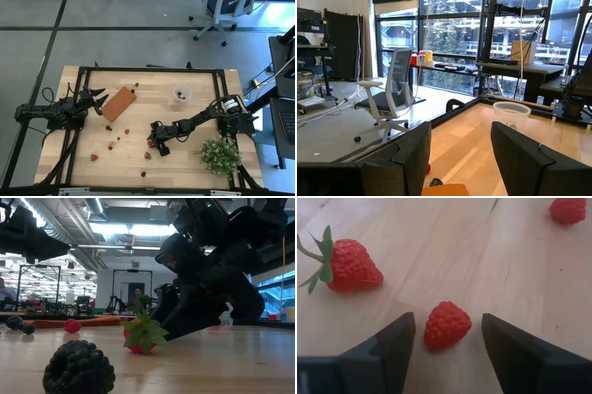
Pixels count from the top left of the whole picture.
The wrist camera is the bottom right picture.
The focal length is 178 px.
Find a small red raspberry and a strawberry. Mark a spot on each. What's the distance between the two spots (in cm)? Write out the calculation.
Small red raspberry: at (446, 324), depth ≈ 9.6 cm
Strawberry: at (351, 267), depth ≈ 10.4 cm
Offset in the image plane ≈ 6.4 cm
Depth offset = 10.4 - 9.6 = 0.8 cm
Straight-line distance = √(offset in the image plane² + depth offset²) = √(6.4² + 0.8²) = 6.4 cm
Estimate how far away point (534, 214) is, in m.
0.15
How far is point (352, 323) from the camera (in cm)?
10.8
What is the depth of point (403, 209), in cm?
15.2
